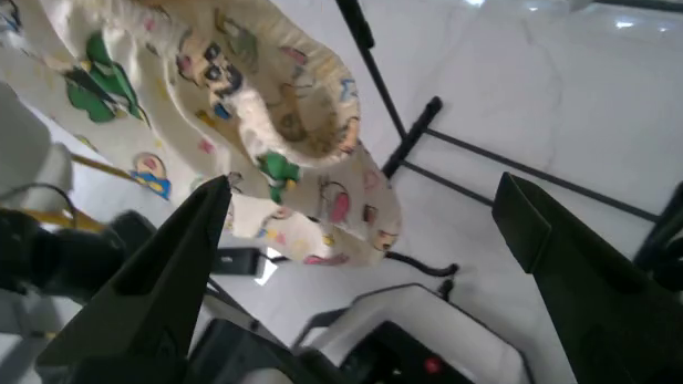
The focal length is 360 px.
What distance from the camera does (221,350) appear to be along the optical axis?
15.36 inches

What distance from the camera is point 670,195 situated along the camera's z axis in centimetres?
90.1

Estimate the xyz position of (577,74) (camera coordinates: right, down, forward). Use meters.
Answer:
(0.739, -0.369, 1.131)

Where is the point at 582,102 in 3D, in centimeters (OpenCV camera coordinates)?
(72.7, -27.1, 108.8)

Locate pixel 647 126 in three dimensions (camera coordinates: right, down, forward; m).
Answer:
(0.840, -0.180, 0.992)

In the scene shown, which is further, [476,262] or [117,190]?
[117,190]

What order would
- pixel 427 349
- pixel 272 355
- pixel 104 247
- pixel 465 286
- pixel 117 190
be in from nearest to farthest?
pixel 272 355 → pixel 104 247 → pixel 427 349 → pixel 465 286 → pixel 117 190

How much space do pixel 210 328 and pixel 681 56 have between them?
139.8 cm

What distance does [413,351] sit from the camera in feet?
2.446

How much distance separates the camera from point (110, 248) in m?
0.460

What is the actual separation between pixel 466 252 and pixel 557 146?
0.416 m

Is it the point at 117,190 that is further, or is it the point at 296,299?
the point at 117,190

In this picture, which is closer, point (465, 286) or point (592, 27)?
point (465, 286)

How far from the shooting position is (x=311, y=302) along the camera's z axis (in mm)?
1143

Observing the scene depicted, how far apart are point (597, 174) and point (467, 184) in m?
0.339

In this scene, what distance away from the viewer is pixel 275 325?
1.162m

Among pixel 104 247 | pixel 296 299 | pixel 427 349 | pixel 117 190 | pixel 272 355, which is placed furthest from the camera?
pixel 117 190

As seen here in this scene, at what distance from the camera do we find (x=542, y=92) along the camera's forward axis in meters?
1.149

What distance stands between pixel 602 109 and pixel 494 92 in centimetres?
31.3

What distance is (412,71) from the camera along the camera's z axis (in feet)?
4.569

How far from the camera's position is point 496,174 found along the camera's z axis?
109.0cm

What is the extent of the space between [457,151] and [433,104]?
0.633 ft

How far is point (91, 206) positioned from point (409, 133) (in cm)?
166.5
